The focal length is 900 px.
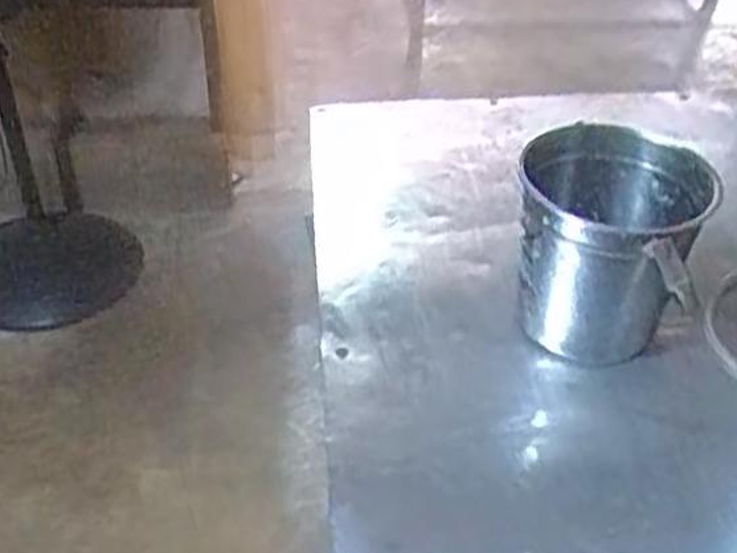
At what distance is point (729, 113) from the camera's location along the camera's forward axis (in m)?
0.984

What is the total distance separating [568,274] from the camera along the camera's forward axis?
2.148 feet

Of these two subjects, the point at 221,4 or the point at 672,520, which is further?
the point at 221,4

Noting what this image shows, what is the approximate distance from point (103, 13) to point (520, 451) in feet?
4.590

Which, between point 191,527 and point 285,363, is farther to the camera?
point 285,363

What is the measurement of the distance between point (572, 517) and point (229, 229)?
5.279 ft

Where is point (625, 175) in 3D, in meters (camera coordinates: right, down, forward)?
(0.187, -0.074, 0.667)

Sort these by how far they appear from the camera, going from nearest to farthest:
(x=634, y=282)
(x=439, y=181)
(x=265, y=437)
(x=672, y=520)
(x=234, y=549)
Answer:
1. (x=672, y=520)
2. (x=634, y=282)
3. (x=439, y=181)
4. (x=234, y=549)
5. (x=265, y=437)

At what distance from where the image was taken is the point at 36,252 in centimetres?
214.5

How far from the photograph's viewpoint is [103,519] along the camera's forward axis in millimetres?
1454

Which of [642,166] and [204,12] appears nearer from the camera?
[642,166]

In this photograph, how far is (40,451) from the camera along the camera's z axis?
156.0cm

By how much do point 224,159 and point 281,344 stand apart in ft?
1.721

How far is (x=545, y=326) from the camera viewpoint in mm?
685

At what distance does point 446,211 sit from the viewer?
83.0 cm

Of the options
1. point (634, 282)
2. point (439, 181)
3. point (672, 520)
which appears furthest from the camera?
point (439, 181)

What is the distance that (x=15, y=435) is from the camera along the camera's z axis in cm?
162.3

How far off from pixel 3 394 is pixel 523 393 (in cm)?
131.7

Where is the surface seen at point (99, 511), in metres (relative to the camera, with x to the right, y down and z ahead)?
(-0.446, 0.391, 1.473)

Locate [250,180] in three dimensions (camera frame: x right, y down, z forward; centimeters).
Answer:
(-27.7, -22.6, 210.6)

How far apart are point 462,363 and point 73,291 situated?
1.720 meters

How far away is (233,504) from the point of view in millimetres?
1517

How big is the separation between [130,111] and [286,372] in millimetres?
733
